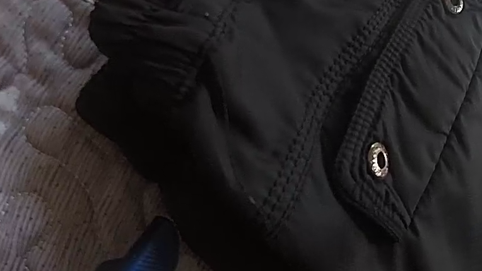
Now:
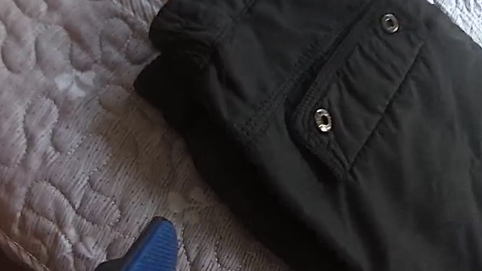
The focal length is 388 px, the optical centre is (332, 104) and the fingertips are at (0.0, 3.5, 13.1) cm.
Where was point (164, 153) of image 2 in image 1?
[130, 209]
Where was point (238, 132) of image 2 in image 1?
[258, 210]
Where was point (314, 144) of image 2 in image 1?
[368, 202]
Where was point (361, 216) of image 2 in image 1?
out of view
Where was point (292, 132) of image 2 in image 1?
[336, 187]
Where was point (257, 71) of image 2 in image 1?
[275, 88]
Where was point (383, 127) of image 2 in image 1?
[449, 153]
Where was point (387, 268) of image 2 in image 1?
out of view
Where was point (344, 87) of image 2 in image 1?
[401, 100]
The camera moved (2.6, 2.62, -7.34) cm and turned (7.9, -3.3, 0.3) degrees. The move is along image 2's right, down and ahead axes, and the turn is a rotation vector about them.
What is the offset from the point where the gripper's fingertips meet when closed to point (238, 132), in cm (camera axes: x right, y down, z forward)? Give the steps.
Match in image 1: (258, 210)
Lens distortion: small
Without the rotation = (258, 210) rotated by (-7.9, 3.3, -0.3) degrees = (279, 269)
Parallax in y = 269 - 132 = 137 px
Pixels from centre = 269 - 104 = 165 px
Depth = (focal length * move down - pixels from centre * move ahead) / parallax = (388 * 2.62 - 165 * (-7.34)) / 137 = (1016.56 - (-1211.1)) / 137 = 2227.66 / 137 = 16.3 cm
Right of the camera = (x - centre x) * depth / focal length = (238 - 332) * 16.3 / 388 = -3.9 cm
Down from the camera = (y - centre y) * depth / focal length = (132 - 104) * 16.3 / 388 = 1.2 cm
Offset = (right, down, depth) - fingertips = (-3.9, 1.2, 16.3) - (0.0, 3.5, 13.1) = (-3.9, -2.3, 3.2) cm
Between the fingers? no
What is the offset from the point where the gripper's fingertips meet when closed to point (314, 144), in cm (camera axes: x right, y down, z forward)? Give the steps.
Match in image 1: (368, 202)
Lens distortion: small
Without the rotation = (368, 202) rotated by (-7.9, 3.3, -0.3) degrees = (394, 262)
Parallax in y = 262 - 144 = 118 px
Pixels from centre = 262 - 104 = 158 px
Depth = (focal length * move down - pixels from centre * move ahead) / parallax = (388 * 2.62 - 158 * (-7.34)) / 118 = (1016.56 - (-1159.72)) / 118 = 2176.28 / 118 = 18.4 cm
Right of the camera = (x - centre x) * depth / focal length = (314 - 332) * 18.4 / 388 = -0.9 cm
Down from the camera = (y - centre y) * depth / focal length = (144 - 104) * 18.4 / 388 = 1.9 cm
Offset = (right, down, depth) - fingertips = (-0.9, 1.9, 18.4) - (0.0, 3.5, 13.1) = (-0.9, -1.6, 5.3) cm
Between the fingers? no
